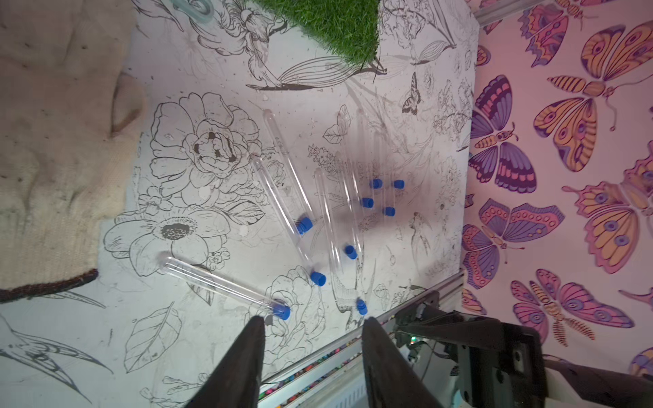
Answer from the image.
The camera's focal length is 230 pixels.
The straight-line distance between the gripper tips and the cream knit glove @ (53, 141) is 0.206 metres.
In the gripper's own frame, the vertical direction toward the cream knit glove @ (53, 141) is up.
